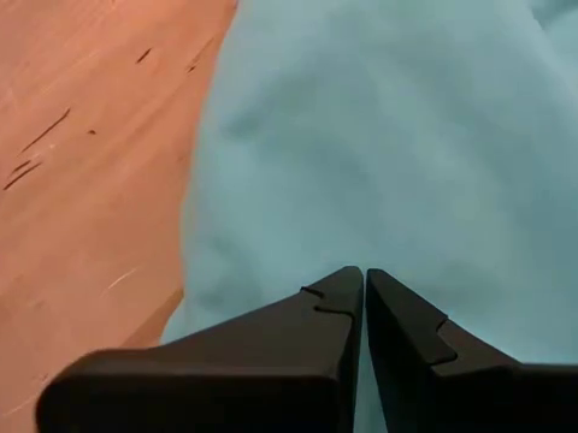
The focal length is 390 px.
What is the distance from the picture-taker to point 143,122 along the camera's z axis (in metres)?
0.158

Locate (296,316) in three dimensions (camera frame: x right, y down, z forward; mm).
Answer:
(2, 18, 71)

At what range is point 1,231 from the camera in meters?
0.152

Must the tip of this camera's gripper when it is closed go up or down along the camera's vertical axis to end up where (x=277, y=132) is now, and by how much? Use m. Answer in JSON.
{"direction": "up", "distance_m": 0.051}

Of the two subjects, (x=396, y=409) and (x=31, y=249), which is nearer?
(x=396, y=409)

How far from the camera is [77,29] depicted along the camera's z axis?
0.154 metres

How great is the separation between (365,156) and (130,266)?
0.101 metres

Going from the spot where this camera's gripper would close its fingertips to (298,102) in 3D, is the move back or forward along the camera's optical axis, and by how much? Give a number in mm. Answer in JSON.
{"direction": "forward", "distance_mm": 39}

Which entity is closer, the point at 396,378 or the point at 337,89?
the point at 396,378

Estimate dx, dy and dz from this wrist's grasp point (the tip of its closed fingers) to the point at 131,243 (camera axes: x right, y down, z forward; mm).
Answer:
(-81, -10, 50)

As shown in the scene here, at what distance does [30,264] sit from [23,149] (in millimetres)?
43

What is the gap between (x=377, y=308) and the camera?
0.275 feet

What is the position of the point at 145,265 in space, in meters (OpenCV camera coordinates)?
(-0.056, 0.019, 0.159)

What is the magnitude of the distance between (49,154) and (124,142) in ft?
0.087

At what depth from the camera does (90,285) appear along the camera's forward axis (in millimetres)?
157

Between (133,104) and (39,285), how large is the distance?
7.8cm

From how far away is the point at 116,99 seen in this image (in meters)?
0.156

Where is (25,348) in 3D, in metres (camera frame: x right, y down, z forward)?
(-0.098, 0.050, 0.154)

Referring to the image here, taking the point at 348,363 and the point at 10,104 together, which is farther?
the point at 10,104

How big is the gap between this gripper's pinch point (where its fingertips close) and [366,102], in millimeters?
76

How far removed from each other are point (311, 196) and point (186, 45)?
7.9 cm

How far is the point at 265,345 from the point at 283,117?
105 millimetres

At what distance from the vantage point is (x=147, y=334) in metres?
0.160

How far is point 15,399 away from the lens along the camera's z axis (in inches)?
6.06

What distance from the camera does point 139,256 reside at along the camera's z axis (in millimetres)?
159
